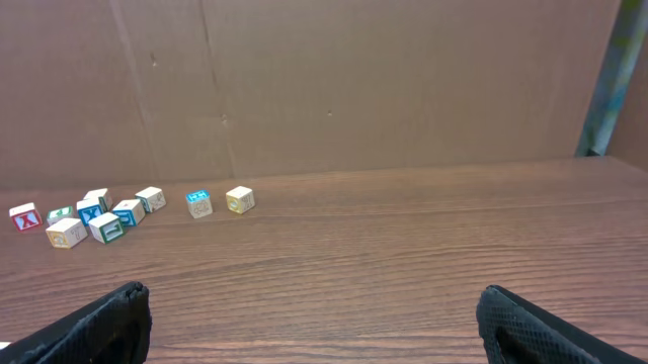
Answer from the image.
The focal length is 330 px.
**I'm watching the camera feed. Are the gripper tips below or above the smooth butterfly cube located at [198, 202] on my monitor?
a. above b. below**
b.

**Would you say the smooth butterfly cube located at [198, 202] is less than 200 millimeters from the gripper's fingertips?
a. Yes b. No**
b.

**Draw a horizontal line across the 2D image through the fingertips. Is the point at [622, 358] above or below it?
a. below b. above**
a.

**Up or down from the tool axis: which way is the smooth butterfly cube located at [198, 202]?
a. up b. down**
b.

